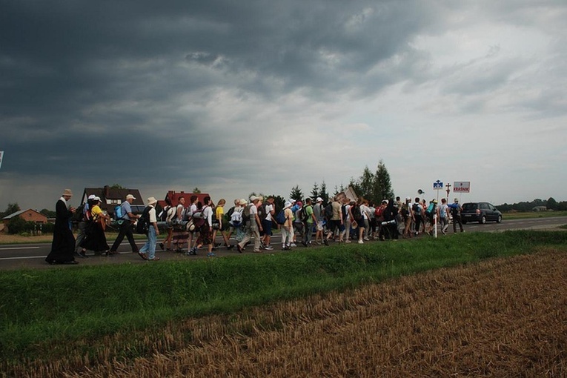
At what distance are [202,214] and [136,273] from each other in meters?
4.33

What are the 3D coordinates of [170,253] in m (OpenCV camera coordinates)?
(-3.87, 2.21, 16.28)

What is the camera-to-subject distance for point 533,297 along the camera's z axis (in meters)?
9.43

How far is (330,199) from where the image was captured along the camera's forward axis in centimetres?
2041

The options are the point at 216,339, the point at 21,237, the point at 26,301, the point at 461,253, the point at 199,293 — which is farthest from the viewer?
the point at 21,237

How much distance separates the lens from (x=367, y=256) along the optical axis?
16.7 meters

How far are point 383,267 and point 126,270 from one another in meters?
8.28

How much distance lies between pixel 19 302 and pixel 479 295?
30.4 feet

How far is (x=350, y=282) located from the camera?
39.7 feet

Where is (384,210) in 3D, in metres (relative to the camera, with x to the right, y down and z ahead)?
(4.86, 1.02, 23.03)

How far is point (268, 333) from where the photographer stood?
737 centimetres

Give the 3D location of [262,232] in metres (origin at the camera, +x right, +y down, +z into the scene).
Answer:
(-0.83, 1.67, 18.41)

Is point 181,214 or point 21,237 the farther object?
point 21,237

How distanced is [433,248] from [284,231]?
683cm

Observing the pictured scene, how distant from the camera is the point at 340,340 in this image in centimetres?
685

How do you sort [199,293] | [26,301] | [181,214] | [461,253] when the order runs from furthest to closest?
[461,253] → [181,214] → [199,293] → [26,301]

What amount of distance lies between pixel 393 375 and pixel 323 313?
3.62 metres

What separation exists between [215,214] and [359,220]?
666 centimetres

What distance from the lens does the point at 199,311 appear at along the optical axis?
9.25m

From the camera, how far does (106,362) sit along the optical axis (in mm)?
6305

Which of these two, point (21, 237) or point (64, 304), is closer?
point (64, 304)

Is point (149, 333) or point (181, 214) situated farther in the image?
point (181, 214)

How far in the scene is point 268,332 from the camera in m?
7.54
